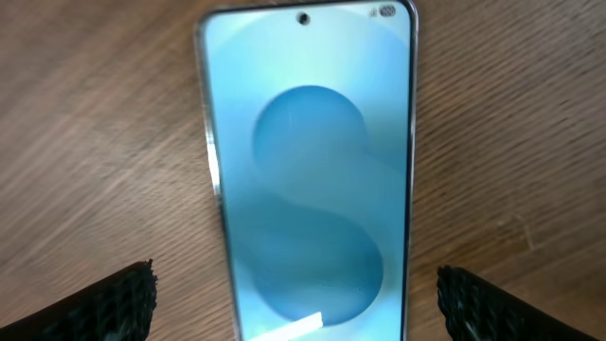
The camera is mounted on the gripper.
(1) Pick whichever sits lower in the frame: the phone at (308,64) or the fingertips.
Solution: The fingertips.
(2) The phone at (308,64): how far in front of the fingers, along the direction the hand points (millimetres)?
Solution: 34 millimetres.
